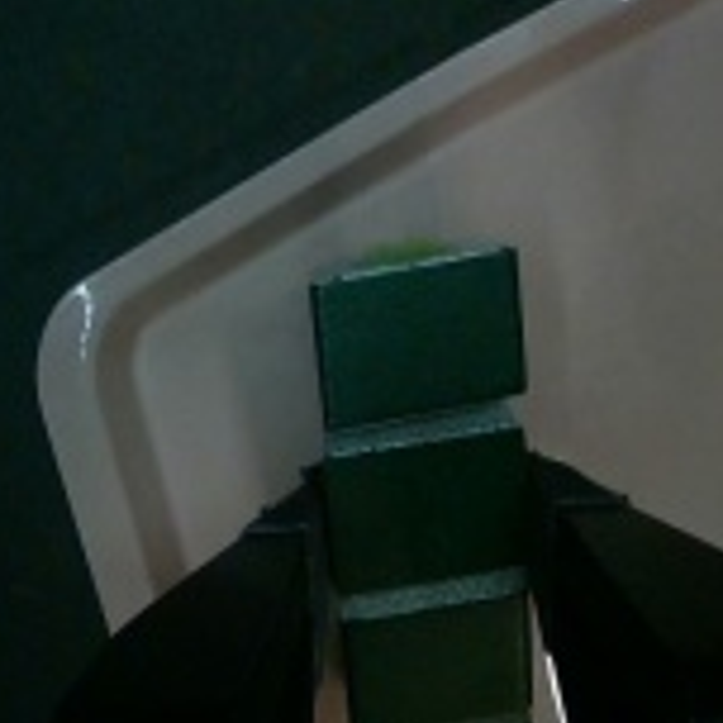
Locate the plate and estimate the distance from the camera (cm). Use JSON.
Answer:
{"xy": [687, 297], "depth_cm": 17.7}

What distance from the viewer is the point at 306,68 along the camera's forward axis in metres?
0.167

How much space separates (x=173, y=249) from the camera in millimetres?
167

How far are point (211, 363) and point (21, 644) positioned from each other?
71mm

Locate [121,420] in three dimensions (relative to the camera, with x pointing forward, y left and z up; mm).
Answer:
(171, 54, -10)

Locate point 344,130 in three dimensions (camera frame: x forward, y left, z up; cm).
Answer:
(16.4, 0.4, 3.8)

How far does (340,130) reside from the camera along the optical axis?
0.164m

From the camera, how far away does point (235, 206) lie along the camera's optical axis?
0.166 m

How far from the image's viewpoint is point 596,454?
182 mm

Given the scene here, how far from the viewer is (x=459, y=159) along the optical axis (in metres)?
0.170

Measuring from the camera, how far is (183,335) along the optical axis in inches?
6.83

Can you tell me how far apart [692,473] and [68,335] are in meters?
0.150

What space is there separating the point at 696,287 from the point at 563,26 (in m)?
0.057

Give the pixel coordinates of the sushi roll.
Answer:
(416, 554)

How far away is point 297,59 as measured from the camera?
0.546 feet

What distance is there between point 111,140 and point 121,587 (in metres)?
0.077
